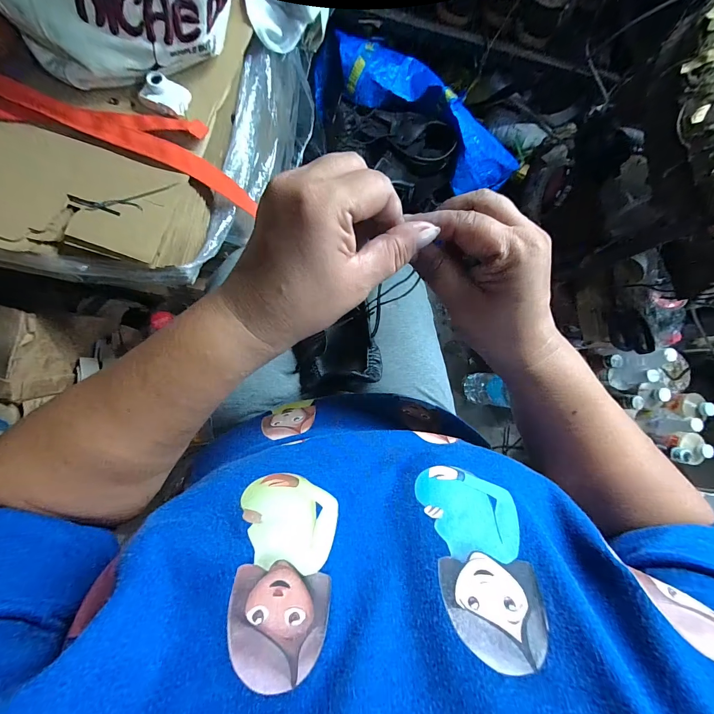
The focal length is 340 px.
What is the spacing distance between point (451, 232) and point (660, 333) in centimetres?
63.2

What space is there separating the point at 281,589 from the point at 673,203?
52.4 centimetres

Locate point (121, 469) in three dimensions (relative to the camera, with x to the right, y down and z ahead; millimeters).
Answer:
(-135, 64, 192)

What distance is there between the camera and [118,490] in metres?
0.198

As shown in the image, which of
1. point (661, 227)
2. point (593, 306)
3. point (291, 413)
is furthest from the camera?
point (593, 306)

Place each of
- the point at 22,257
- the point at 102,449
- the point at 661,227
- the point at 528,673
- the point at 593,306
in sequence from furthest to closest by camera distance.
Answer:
the point at 593,306, the point at 661,227, the point at 22,257, the point at 102,449, the point at 528,673

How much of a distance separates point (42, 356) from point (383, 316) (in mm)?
439

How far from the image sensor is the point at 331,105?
69.8cm

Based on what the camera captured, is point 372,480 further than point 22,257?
No

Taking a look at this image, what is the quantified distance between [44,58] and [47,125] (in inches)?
2.31

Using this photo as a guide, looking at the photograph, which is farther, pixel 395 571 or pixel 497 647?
pixel 395 571

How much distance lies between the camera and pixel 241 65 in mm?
386

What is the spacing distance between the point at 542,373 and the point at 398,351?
0.668 ft

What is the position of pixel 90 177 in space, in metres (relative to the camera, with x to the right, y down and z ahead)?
(-0.268, -0.180, 0.337)

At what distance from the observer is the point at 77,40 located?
0.294 m

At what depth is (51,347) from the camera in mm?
439

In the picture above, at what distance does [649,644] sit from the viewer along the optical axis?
0.427 ft

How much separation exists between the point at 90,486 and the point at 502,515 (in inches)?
8.83

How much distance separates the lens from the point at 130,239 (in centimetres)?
33.7

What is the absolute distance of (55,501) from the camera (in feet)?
0.588

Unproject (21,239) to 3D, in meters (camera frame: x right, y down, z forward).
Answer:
(-0.320, -0.112, 0.320)

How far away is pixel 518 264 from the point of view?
189mm

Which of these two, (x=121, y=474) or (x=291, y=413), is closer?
(x=121, y=474)
